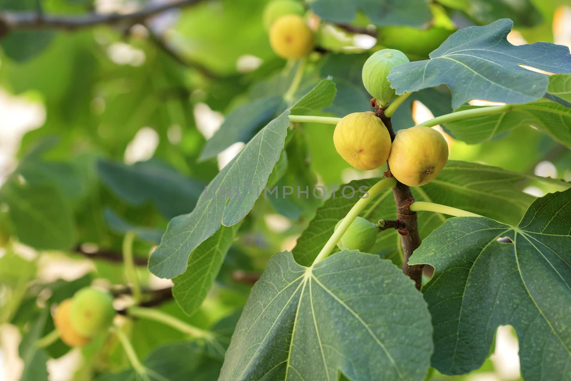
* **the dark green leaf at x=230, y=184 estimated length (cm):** 18.1
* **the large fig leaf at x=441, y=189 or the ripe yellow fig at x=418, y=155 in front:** ripe yellow fig
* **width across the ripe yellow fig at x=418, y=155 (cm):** 3.9
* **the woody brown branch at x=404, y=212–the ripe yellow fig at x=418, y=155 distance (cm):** 5.4
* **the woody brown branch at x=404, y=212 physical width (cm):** 1.3
